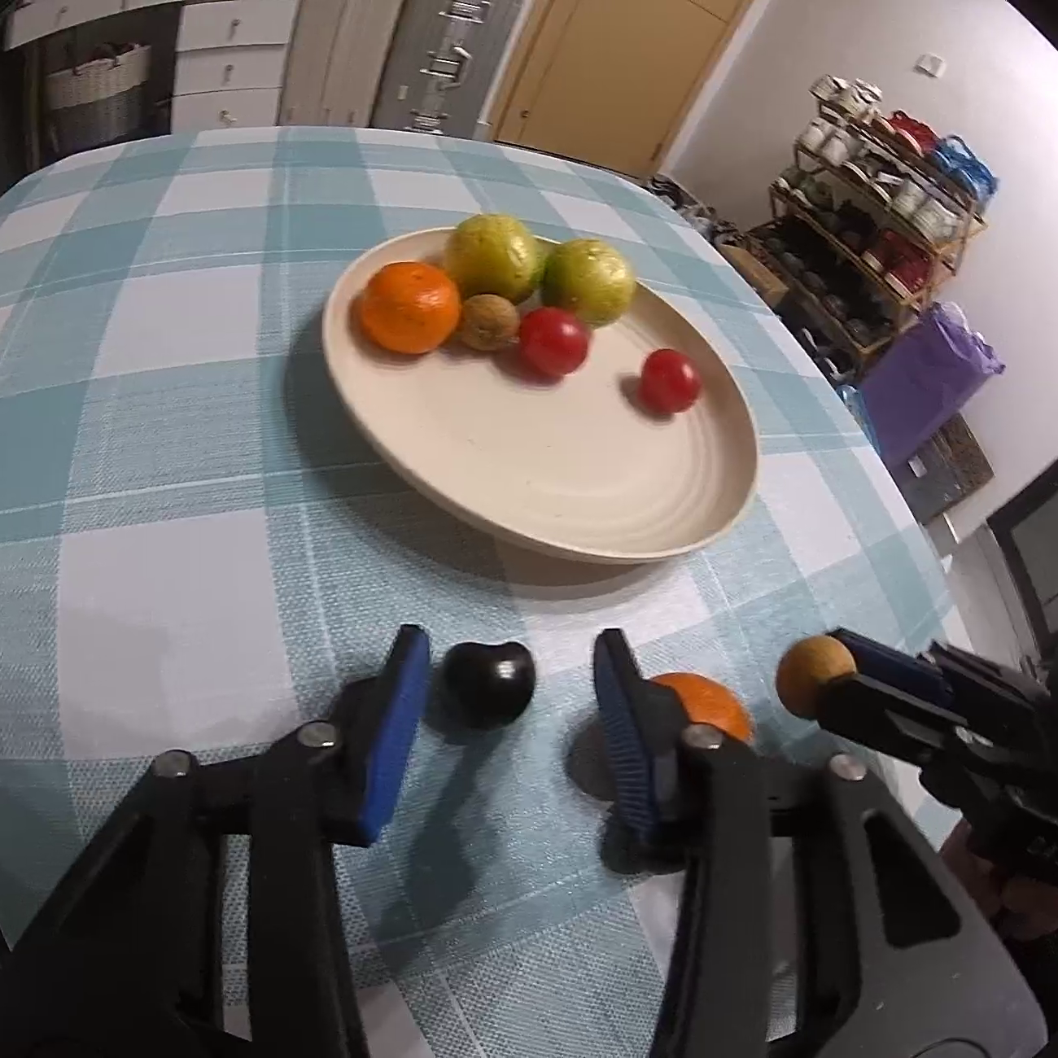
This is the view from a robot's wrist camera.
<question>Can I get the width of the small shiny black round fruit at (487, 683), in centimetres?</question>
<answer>That'd be about 2.4 cm.</answer>
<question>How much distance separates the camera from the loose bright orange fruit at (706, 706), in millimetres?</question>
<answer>Maybe 123 mm.</answer>
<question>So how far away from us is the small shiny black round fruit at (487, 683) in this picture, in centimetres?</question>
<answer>12.2 cm, roughly.</answer>
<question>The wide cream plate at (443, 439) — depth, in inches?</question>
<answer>Maybe 7.2 in.</answer>
